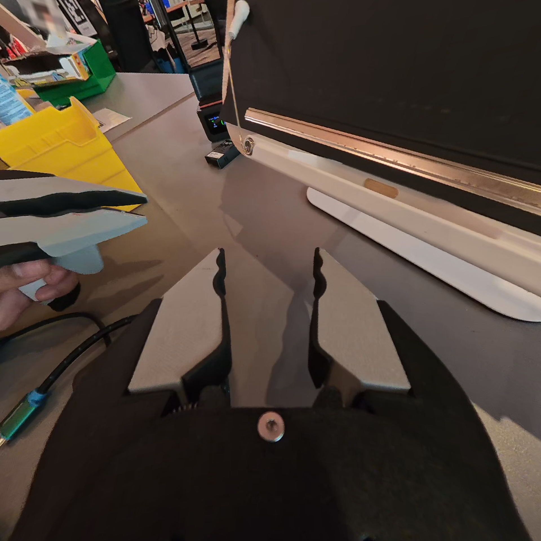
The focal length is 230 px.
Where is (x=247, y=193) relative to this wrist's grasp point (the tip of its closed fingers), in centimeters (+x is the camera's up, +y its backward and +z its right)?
(8.5, -13.9, -2.9)

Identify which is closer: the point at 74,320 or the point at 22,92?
the point at 74,320

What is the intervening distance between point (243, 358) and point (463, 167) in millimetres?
168

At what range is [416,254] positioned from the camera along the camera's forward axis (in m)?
0.186

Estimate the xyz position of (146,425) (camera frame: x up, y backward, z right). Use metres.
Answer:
(-0.036, -0.053, -0.029)

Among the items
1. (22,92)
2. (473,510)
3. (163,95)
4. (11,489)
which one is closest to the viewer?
(473,510)

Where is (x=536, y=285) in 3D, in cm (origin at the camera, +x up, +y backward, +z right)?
(-0.5, -7.6, 8.9)

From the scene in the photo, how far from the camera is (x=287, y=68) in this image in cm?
14.4

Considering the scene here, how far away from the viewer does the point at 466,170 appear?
9.4cm

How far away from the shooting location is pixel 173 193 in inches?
12.95

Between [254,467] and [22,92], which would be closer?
[254,467]

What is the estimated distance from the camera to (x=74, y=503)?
0.130 feet

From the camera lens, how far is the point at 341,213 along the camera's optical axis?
0.230m

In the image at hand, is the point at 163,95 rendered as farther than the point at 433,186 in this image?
Yes

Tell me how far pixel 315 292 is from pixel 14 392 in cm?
27.8

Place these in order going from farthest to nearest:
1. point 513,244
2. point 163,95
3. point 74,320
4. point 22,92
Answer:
point 22,92
point 163,95
point 74,320
point 513,244

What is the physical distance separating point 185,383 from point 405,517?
5.3cm

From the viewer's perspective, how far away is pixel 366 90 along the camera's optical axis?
0.374 ft

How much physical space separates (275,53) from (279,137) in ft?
0.164

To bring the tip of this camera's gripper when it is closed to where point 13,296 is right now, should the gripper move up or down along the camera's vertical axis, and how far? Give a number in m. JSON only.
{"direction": "down", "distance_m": 0.037}

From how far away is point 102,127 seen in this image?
0.571m

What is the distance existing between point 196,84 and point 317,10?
329 mm

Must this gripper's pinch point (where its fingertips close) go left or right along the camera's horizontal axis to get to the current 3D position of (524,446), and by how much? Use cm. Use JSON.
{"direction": "right", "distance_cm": 13.0}

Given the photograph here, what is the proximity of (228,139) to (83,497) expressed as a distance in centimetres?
44.0

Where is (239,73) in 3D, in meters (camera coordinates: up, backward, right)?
(0.154, -0.178, -0.024)

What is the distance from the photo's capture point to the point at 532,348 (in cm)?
13.8

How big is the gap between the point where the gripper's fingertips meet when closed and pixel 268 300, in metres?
0.059
